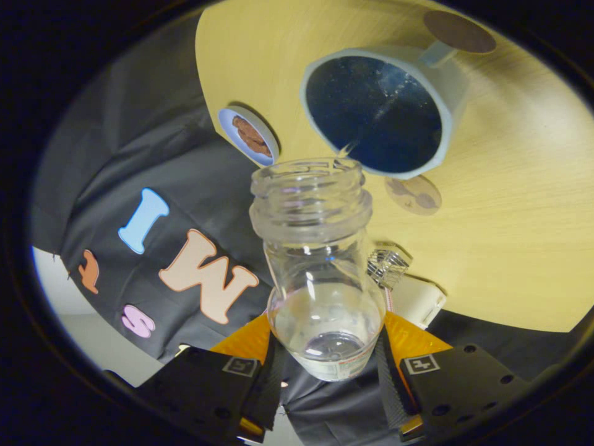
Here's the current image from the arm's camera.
range the small blue dish at x=249, y=135 to the spot at x=245, y=243 ... 47.3 centimeters.
depth to the spot at x=476, y=300 ... 27.3 centimeters.
camera-to-spot at x=414, y=231 distance ... 29.5 centimeters.
the small blue dish at x=249, y=135 distance from lens ... 42.8 centimeters.
dist the spot at x=491, y=297 to the spot at x=476, y=300 ... 4.8 centimeters.
